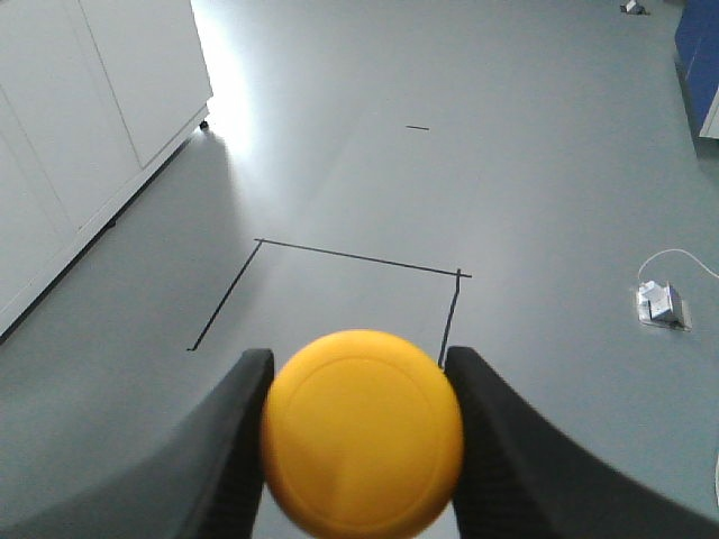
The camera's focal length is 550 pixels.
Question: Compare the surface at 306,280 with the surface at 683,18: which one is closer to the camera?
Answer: Pretty sure it's the surface at 306,280.

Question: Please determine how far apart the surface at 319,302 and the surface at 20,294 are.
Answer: Looks like 77 centimeters.

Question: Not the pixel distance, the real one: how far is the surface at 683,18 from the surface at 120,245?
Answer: That's roughly 228 centimeters.

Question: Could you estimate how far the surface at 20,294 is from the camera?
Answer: 146 centimeters.

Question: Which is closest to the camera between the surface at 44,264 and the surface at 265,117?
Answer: I'd say the surface at 44,264.

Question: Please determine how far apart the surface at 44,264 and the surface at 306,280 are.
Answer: About 70 centimeters apart.

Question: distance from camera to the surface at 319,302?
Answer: Its depth is about 149 centimeters.

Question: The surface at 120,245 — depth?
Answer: Maybe 171 centimeters.

